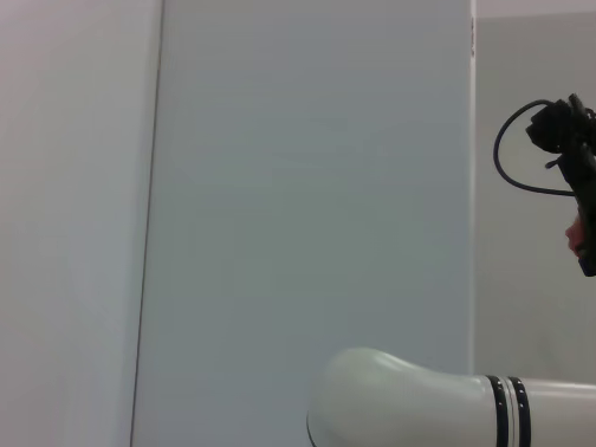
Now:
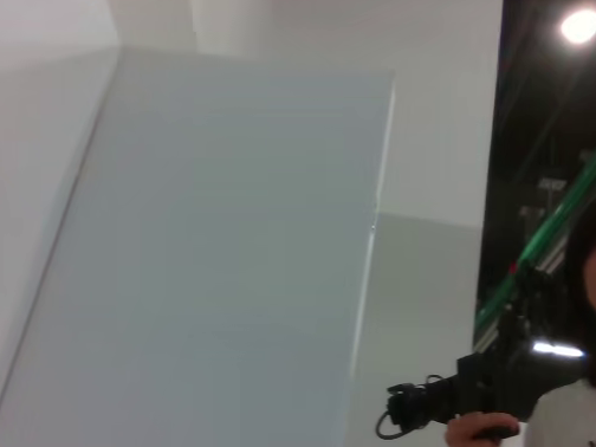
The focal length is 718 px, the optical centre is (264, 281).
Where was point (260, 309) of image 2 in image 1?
[370, 171]
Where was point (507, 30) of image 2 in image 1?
out of view
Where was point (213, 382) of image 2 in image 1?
[335, 254]
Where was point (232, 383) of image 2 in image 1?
[354, 252]
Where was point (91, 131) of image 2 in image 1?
[164, 20]
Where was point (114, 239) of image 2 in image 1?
[210, 129]
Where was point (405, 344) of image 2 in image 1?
[532, 160]
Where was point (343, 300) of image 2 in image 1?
[456, 144]
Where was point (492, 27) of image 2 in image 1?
out of view
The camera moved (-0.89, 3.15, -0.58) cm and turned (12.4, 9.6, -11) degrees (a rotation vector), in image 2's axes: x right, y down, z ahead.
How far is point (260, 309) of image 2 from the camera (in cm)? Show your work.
Same point in image 1: (370, 171)
Lens distortion: small
Corrected for the turn = (370, 171) rotated by (-12.4, -9.6, 11) degrees = (253, 337)
Disparity in y = 337 − 309 = 28 px
Pixels from centre = 337 − 281 = 56 px
Depth = (focal length × move down − pixels from centre × move ahead) / disparity = (718 × 3.15 − 56 × (-0.58)) / 28 = (2261.7 − (-32.48)) / 28 = 2294.18 / 28 = 81.9 cm
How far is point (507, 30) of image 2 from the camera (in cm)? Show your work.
Same point in image 1: out of view, so can't triangulate
Depth ≈ 370.3 cm
